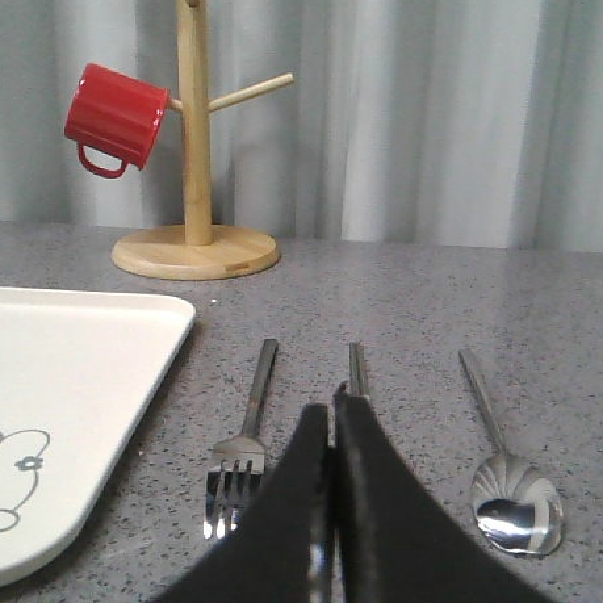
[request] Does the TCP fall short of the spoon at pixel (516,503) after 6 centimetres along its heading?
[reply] Yes
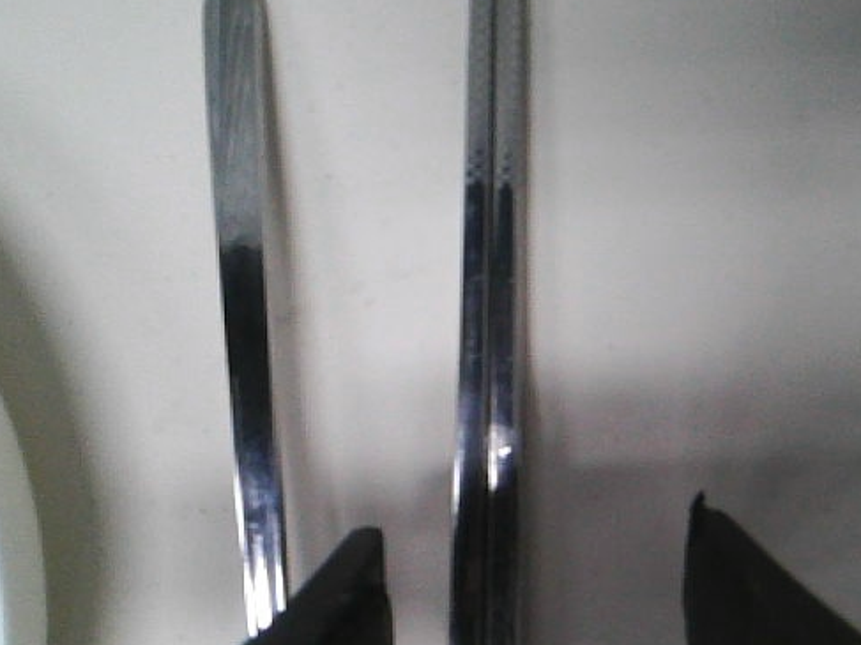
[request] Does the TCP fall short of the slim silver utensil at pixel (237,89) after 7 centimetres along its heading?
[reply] No
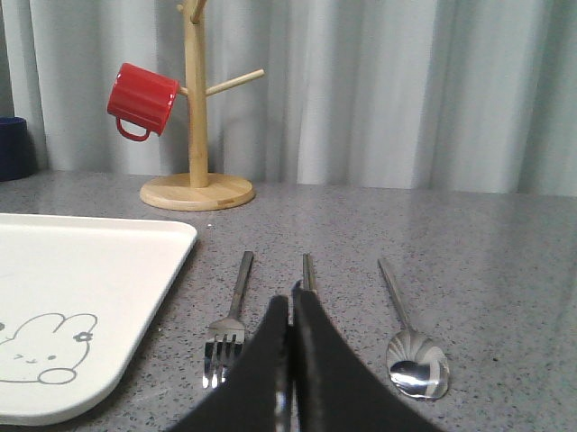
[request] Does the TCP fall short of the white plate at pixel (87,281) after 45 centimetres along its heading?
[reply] No
